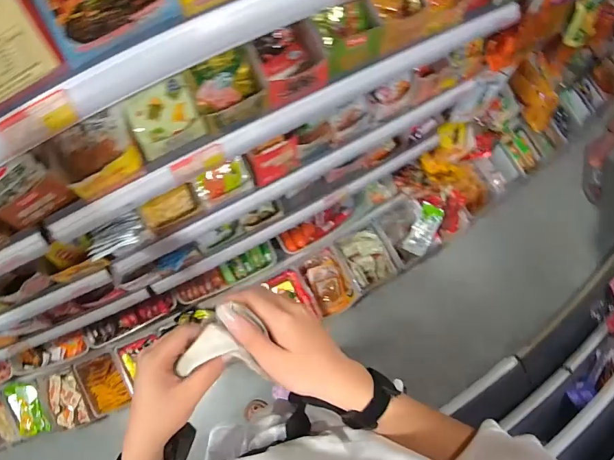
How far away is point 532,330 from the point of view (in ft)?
4.70

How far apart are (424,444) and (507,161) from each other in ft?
4.47

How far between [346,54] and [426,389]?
3.831 ft

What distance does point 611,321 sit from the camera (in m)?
1.05

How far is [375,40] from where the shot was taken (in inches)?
20.25

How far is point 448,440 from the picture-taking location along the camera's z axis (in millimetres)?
365

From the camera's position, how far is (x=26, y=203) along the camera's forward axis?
16.78 inches

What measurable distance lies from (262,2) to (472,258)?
4.311 feet

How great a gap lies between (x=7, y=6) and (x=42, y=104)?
3.88 inches

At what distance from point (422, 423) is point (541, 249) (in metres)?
1.38

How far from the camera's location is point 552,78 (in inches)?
57.88

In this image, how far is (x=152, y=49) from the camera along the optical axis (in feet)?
1.03

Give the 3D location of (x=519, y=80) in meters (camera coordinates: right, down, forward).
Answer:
(0.868, -0.546, 1.443)

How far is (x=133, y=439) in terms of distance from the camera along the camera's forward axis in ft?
1.04

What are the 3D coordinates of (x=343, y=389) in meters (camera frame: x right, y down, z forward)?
(0.036, 0.141, 0.355)

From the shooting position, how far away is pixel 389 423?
36.8 cm

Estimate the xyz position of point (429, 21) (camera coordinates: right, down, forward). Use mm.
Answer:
(199, -305, 567)
